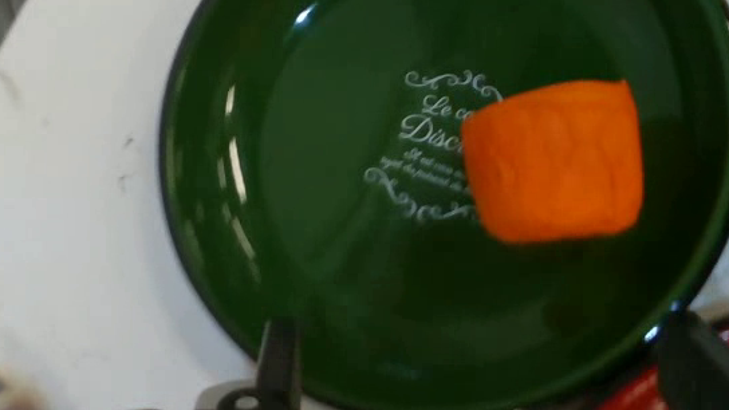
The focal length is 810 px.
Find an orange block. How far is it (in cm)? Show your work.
Location: (554, 152)
Endpoints: (466, 172), (640, 152)
Apparent span = sqrt((640 - 466)**2 + (172 - 152)**2) = 175 px
Physical span ~ 5.8 cm
Distance from the camera = focal length * physical span / apparent span = 810 * 5.8 / 175 = 26.8 cm
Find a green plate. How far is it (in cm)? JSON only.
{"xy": [395, 4], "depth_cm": 35.2}
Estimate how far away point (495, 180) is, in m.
0.278
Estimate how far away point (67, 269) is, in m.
0.378
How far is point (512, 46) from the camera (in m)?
0.334
